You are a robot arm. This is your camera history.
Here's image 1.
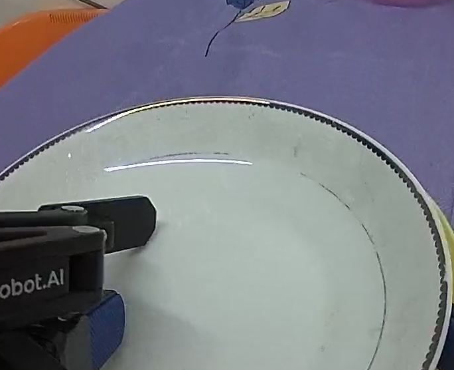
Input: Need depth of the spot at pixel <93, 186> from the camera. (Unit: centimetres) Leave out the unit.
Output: 18.4
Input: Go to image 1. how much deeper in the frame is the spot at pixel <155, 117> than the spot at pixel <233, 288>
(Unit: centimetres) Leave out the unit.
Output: 3.8
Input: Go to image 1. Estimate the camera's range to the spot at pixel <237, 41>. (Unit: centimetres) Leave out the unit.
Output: 36.0
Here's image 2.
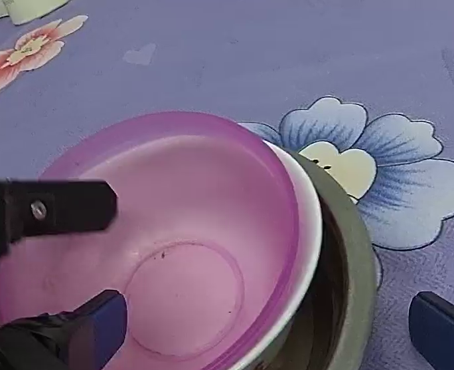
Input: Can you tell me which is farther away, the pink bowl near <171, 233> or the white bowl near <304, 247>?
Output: pink bowl
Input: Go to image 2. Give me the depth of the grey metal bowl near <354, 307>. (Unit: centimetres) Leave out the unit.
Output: 11.0
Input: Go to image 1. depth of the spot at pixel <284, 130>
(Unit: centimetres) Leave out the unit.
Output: 17.5
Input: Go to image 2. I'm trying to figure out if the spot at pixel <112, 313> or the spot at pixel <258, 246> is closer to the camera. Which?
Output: spot at pixel <112, 313>
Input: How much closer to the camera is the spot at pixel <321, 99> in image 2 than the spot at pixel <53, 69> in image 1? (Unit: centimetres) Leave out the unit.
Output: 12.9
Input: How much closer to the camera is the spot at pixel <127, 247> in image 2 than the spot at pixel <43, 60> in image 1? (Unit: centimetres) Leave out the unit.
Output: 24.2
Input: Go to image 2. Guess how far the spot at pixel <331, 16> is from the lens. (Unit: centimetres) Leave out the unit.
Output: 33.8
